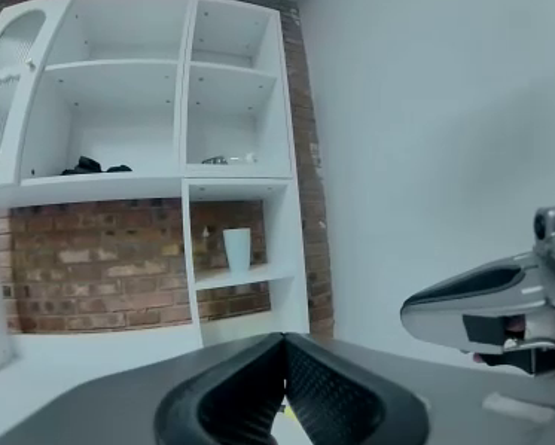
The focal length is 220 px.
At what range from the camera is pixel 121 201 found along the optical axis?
28.37 inches

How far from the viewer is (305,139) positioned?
1.045 metres

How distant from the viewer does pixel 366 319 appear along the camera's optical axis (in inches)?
32.72

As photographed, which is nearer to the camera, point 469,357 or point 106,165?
point 469,357

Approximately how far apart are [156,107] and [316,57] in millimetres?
841

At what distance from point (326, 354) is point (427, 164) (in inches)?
27.81

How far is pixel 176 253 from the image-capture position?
0.781 meters

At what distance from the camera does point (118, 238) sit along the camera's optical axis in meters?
0.708

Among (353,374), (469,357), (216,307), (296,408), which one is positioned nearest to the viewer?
(353,374)

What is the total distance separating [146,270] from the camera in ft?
2.417

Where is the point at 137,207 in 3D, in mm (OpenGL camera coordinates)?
(-502, 55, -742)

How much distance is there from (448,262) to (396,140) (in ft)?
1.404

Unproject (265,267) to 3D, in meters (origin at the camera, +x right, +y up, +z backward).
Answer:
(-0.039, -0.143, -0.707)

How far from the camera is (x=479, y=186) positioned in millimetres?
455

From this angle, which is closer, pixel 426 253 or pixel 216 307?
pixel 426 253

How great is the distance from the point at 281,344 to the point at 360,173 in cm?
84.8

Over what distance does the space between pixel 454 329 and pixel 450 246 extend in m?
0.578

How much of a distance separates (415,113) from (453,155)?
0.617 feet

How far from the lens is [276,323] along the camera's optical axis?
0.760 meters

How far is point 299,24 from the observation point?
1.131 m

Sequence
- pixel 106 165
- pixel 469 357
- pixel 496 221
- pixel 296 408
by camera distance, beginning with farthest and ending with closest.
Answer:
pixel 106 165, pixel 469 357, pixel 496 221, pixel 296 408

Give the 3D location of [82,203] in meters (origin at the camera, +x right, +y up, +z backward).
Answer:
(-0.694, 0.073, -0.664)

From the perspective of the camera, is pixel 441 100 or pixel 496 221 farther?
pixel 441 100
